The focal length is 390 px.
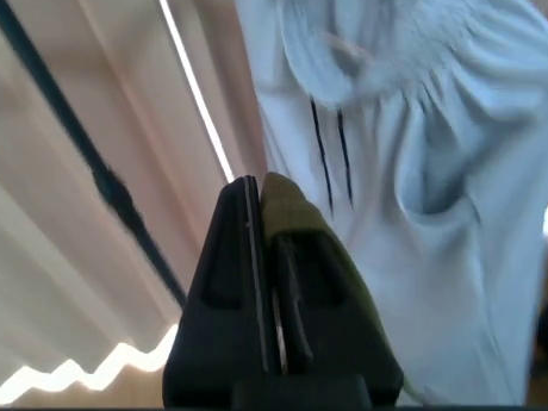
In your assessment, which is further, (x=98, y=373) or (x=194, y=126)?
(x=98, y=373)

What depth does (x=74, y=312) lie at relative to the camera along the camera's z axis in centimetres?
83.8

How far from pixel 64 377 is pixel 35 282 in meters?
0.457

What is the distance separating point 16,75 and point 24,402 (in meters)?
1.069

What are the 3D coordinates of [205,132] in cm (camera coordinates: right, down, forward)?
(-10.5, -11.2, 58.7)

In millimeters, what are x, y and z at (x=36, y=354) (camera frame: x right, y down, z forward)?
(-610, 384, 927)

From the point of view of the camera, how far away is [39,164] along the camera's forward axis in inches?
21.84

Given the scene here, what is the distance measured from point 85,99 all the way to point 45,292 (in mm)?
472

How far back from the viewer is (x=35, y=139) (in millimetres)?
522

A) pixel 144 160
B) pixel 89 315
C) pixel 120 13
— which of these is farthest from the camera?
pixel 89 315

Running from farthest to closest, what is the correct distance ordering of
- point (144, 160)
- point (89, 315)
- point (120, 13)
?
point (89, 315) > point (144, 160) > point (120, 13)

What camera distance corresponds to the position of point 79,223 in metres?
0.653

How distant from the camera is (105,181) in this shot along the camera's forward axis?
1.366 feet

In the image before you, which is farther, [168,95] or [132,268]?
[132,268]

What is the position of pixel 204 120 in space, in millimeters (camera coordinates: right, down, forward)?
(-104, -126, 571)

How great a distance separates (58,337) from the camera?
0.893m

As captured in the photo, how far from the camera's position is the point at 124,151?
1.945ft

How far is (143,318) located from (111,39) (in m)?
0.660

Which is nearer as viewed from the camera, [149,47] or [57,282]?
[149,47]

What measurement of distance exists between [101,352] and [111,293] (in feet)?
0.888

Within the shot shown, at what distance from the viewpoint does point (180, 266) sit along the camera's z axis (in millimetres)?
800

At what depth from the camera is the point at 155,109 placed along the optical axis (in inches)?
21.49

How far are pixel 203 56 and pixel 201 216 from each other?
30.4 cm
